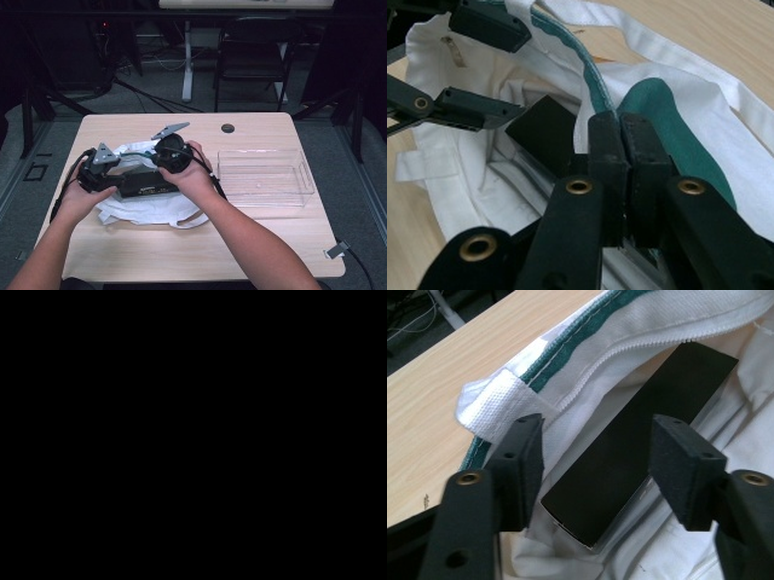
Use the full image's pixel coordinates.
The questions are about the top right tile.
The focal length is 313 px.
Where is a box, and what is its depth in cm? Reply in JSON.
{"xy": [545, 129], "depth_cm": 25.0}
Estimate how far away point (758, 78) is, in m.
0.34
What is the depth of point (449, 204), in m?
0.25
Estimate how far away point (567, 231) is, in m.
0.06
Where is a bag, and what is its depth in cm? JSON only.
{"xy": [502, 81], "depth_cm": 28.6}
